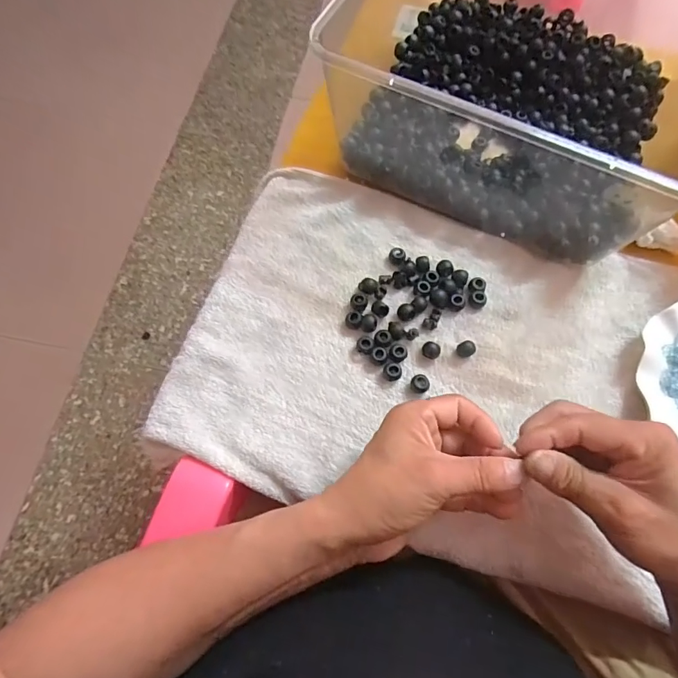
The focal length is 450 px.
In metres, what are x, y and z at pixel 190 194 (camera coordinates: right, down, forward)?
(-0.358, -0.349, 1.072)

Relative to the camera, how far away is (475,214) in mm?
410

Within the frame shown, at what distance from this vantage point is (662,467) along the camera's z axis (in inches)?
9.89

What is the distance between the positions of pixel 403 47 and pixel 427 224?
0.637 ft

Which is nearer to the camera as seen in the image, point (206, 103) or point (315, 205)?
point (315, 205)

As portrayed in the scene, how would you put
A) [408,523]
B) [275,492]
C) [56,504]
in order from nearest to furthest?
[408,523], [275,492], [56,504]

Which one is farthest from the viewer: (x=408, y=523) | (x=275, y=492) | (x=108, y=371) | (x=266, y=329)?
(x=108, y=371)

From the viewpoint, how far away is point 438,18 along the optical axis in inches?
18.57

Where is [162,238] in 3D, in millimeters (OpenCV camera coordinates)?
(-407, -231, 1024)

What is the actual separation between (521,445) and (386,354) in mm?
130

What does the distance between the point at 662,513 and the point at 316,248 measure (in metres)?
0.322

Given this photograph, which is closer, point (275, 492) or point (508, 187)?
point (275, 492)

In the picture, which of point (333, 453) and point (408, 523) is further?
point (333, 453)

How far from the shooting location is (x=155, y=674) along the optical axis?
25.7 cm

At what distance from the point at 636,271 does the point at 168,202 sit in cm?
98.0

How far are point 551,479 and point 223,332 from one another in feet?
0.900

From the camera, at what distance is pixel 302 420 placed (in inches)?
14.26

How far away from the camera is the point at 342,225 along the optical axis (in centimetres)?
42.9

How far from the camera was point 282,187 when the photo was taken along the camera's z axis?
44.1cm

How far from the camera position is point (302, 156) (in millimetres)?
483

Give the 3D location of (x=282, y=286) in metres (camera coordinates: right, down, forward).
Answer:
(-0.051, -0.047, 0.403)

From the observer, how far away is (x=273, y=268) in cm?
40.9

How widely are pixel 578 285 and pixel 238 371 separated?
1.034 ft
